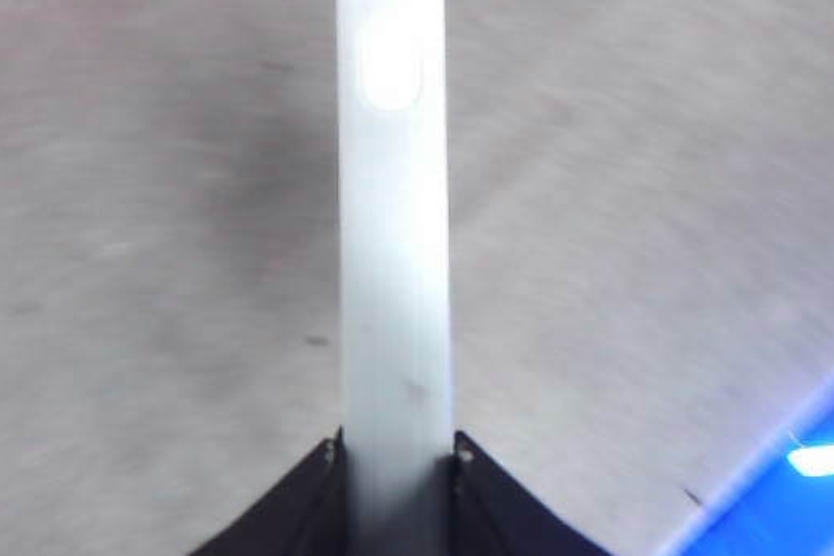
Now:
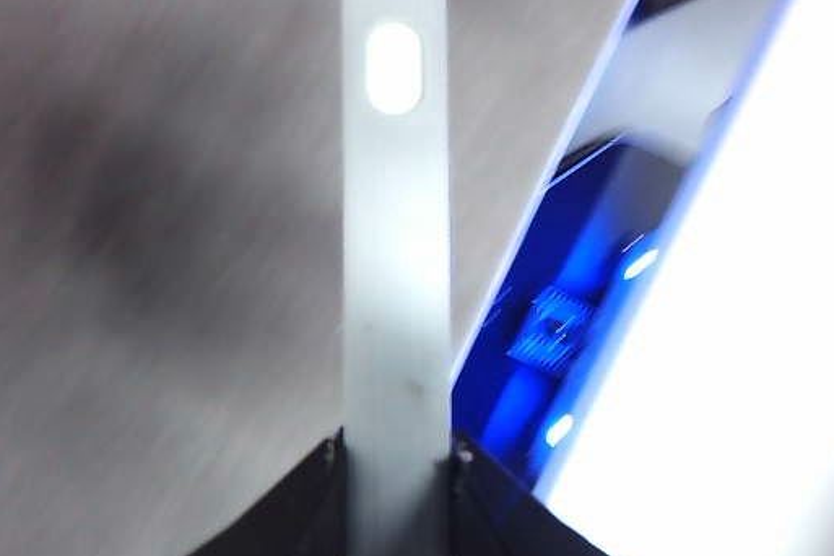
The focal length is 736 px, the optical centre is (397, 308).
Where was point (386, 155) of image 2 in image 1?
moved
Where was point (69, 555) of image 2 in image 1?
hidden
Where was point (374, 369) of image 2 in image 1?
moved
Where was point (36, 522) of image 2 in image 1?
hidden
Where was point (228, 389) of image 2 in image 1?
[536, 416]
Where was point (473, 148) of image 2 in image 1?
[827, 291]
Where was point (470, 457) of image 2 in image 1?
on the gripper
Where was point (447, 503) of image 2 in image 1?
on the gripper
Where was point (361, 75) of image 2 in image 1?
moved
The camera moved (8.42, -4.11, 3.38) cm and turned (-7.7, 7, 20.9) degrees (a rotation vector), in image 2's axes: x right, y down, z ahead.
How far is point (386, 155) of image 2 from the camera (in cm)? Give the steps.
Match in image 1: it moved, so can't triangulate
Estimated depth ~ 11.7 cm
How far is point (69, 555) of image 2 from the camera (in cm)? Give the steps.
Match in image 1: hidden, so can't triangulate
Estimated depth ~ 26.1 cm
